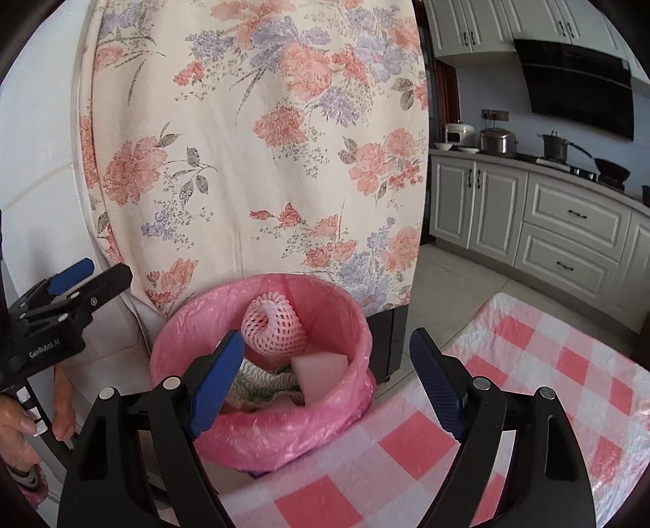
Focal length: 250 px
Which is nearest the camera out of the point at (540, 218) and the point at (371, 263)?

Of the point at (540, 218) and the point at (371, 263), the camera is closer to the point at (371, 263).

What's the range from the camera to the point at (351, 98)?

The image puts the point at (351, 98) at a depth of 0.386 m.

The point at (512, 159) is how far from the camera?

The camera sees the point at (512, 159) at a depth of 1.094 m.

